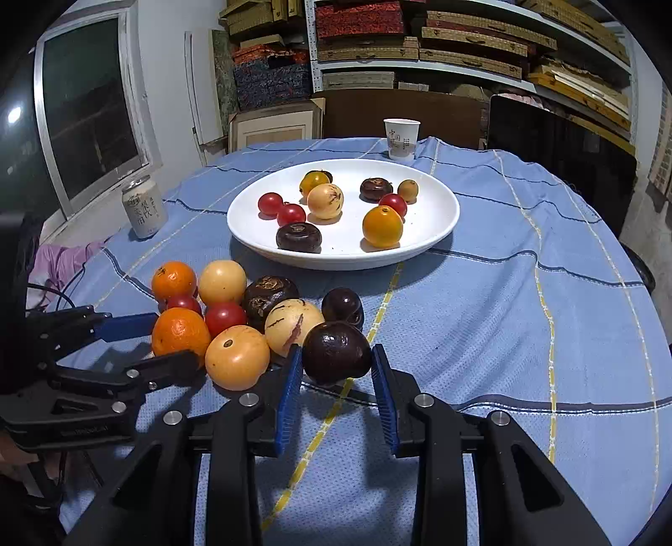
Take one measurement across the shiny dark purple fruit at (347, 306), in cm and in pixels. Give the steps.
True span ≈ 2.7 cm
Opposite edges: (322, 300), (362, 311)
Apparent span = sqrt((362 - 322)^2 + (311 - 300)^2) = 41 px
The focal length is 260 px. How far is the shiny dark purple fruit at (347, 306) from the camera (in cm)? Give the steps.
Distance from the camera = focal length * true span / apparent span = 260 * 2.7 / 41 = 17.1 cm
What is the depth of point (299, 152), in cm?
55.9
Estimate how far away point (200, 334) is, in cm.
15.4
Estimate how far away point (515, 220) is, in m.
0.285
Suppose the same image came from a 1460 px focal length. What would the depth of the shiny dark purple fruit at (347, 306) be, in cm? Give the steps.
Distance from the camera = focal length * true span / apparent span = 1460 * 2.7 / 41 = 96.1 cm
